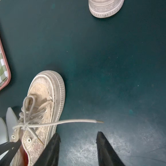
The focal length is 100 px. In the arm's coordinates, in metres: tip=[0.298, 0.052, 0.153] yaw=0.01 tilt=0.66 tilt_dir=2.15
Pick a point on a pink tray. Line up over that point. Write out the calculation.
Pink tray: at (9, 74)
Where the gripper would land: (99, 112)
Gap right in the image ≈ -0.302 m
Gap up in the image ≈ 0.098 m
Image right, in the arm's axes = (cos(yaw), sin(yaw)) = (cos(0.01), sin(0.01)) = (1.000, 0.010)
Image up, in the arm's axes = (-sin(yaw), cos(yaw)) = (-0.010, 1.000)
Move = gap right · image right + gap up · image up = -0.302 · (1.000, 0.010) + 0.098 · (-0.010, 1.000) = (-0.303, 0.095) m
Goal = tip + move = (0.298, 0.052) + (-0.303, 0.095) = (-0.005, 0.147) m
Length of the move = √((-0.303)² + 0.095²) = 0.318 m
Lined up already (within 0.02 m)? 0.318 ≥ 0.02, so no
